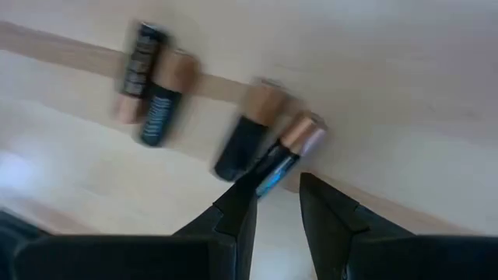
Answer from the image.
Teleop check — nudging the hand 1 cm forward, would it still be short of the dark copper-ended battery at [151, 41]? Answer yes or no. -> yes
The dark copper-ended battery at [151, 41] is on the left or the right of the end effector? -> left
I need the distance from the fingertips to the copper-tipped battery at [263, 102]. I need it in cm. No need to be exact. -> 4
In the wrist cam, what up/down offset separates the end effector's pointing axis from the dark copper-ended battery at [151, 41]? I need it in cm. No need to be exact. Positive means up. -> +6
